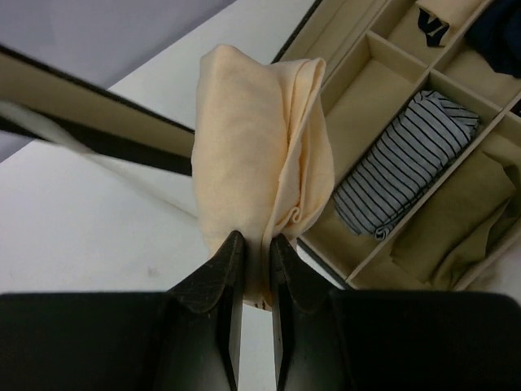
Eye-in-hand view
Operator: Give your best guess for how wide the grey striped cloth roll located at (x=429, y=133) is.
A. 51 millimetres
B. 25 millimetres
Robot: A
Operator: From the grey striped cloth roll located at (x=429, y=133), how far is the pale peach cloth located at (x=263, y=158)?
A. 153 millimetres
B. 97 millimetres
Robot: A
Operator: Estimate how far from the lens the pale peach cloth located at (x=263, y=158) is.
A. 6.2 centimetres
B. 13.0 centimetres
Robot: B
